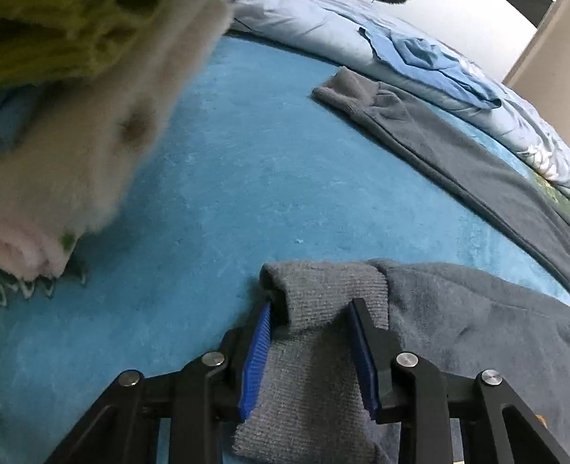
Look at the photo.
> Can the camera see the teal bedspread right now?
Yes.
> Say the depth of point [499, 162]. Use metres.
0.321
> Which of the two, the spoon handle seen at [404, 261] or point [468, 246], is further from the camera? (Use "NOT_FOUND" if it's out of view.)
NOT_FOUND
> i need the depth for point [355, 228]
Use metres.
0.182
